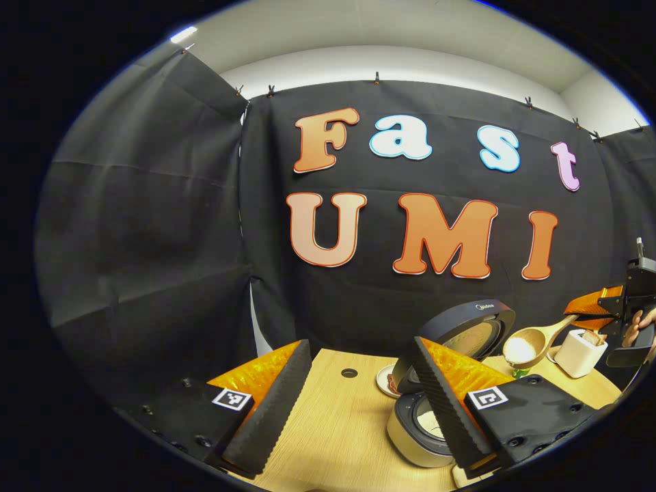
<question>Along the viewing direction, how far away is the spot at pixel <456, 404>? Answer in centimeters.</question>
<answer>5.7 centimeters</answer>
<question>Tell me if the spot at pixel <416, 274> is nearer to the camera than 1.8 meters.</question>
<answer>yes</answer>
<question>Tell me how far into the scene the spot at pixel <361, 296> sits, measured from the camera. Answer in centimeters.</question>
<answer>82.1 centimeters</answer>
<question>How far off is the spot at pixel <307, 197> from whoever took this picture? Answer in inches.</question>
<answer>33.8 inches</answer>
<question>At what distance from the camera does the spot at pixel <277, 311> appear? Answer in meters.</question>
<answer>1.020 meters</answer>
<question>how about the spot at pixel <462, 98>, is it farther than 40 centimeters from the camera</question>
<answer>yes</answer>
